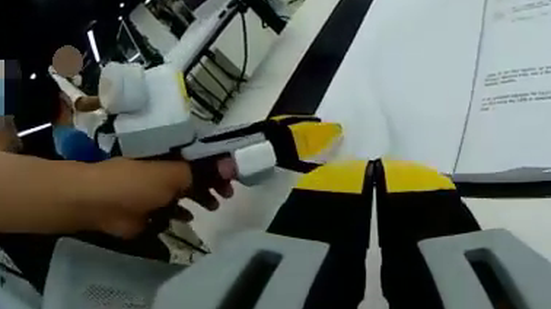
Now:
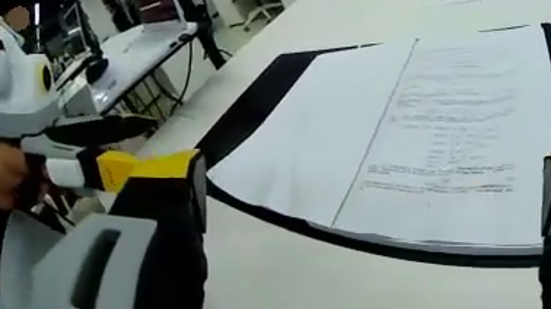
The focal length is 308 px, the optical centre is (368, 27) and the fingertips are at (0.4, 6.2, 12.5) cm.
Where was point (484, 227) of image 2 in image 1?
out of view
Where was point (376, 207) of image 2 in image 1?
[512, 130]
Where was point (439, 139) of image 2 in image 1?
out of view
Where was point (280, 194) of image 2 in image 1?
[375, 144]
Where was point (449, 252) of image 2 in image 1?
out of view
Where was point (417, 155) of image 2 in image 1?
[543, 49]
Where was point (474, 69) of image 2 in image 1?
out of view
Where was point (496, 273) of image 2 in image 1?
out of view
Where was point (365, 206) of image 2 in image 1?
[495, 132]
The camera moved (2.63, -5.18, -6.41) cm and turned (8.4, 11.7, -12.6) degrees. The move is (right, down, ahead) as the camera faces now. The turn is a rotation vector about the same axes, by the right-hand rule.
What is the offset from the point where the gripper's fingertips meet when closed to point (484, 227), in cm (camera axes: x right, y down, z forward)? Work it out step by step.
Same point in image 1: out of view, so can't triangulate
Depth ~ 17.2 cm
Right of the camera ~ 8.2 cm
Down from the camera ~ 14.1 cm
Offset = (right, down, depth) - fingertips = (8.2, 14.1, 17.2) - (0.4, 6.2, 12.5) = (7.8, 7.9, 4.7) cm
Would closing now pinch that exact spot? no
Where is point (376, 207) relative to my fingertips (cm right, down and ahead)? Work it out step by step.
Same point in image 1: (512, 130)
Lens distortion: too large to triangulate
Depth ~ 22.1 cm
Right of the camera ~ 0.7 cm
Down from the camera ~ 14.7 cm
Offset = (right, down, depth) - fingertips = (0.7, 14.7, 22.1) - (0.4, 6.2, 12.5) = (0.3, 8.5, 9.6) cm
Would closing now pinch that exact spot? no
